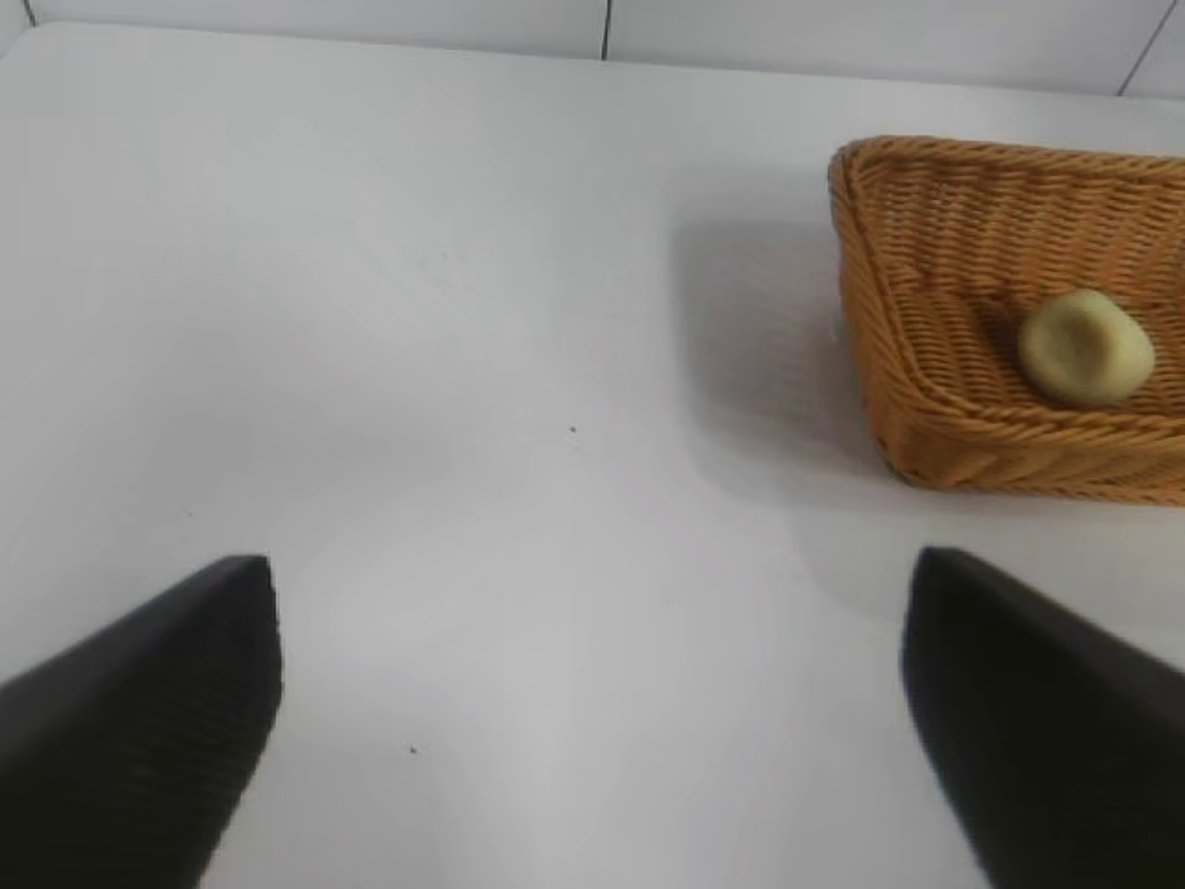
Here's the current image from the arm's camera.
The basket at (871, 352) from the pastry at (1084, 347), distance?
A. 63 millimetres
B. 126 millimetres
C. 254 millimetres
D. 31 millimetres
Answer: B
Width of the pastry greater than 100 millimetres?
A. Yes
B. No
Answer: B
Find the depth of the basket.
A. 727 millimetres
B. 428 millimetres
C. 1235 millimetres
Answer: B
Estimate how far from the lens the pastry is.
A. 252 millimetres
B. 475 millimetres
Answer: B
